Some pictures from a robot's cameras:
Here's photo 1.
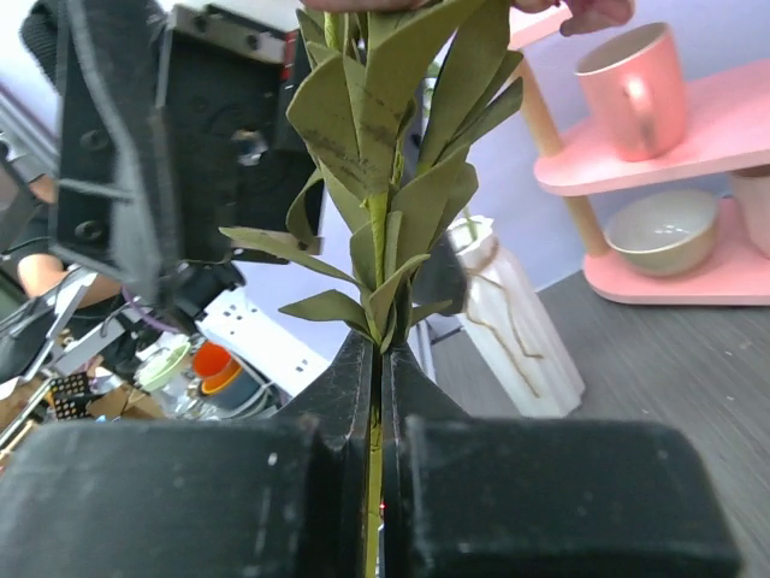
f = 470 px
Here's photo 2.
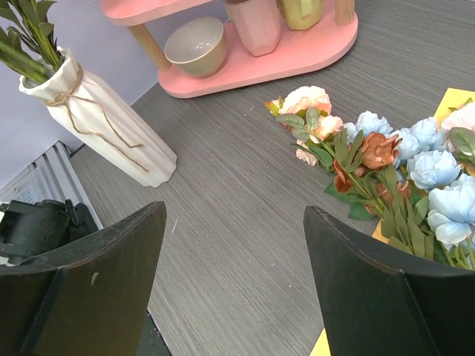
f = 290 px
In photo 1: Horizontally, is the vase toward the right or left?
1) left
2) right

2

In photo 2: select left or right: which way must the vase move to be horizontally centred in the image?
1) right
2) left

1

